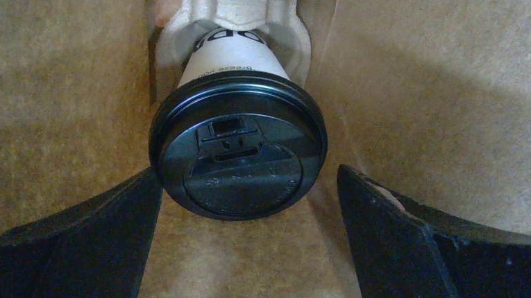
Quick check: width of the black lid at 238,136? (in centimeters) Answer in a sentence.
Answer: The black lid at 238,136 has a width of 8.1 centimeters.
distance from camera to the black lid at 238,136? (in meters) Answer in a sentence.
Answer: From the viewpoint of this photo, the black lid at 238,136 is 0.129 meters away.
